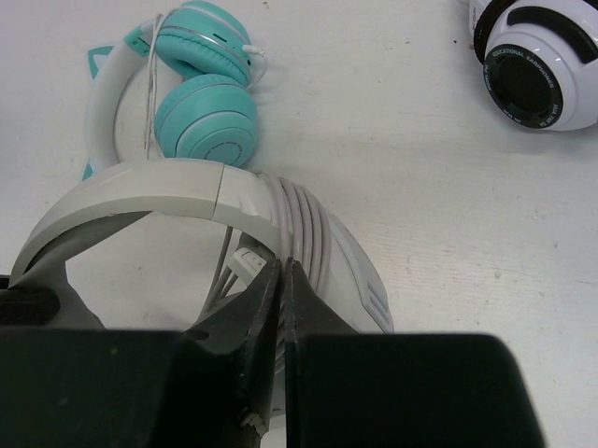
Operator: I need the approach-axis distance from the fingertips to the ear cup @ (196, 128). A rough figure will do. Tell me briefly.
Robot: Along the tool axis, the ear cup @ (196, 128) sits beyond the tool tip by 0.15 metres.
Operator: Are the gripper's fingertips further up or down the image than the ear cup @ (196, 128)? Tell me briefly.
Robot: In the image, the gripper's fingertips appear further down.
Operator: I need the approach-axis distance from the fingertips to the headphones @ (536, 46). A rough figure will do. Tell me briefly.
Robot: Along the tool axis, the headphones @ (536, 46) sits beyond the tool tip by 0.15 metres.
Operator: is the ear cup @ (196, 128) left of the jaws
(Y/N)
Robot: Y
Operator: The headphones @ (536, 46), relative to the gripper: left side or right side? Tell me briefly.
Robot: Relative to the end effector, the headphones @ (536, 46) falls on the right.
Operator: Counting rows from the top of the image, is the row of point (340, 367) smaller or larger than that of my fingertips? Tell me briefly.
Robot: The row number is larger for point (340, 367).
